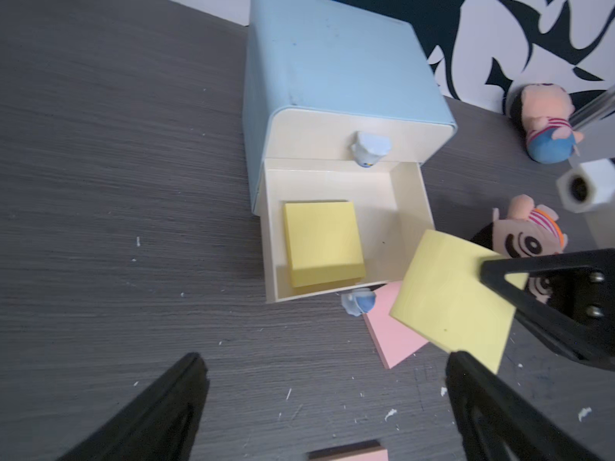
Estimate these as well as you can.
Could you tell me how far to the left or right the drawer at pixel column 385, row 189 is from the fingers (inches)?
3 to the right
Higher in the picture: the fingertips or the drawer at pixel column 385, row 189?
the drawer at pixel column 385, row 189
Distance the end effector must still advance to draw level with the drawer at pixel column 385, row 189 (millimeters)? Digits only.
232
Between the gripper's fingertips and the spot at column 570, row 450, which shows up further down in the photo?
the spot at column 570, row 450
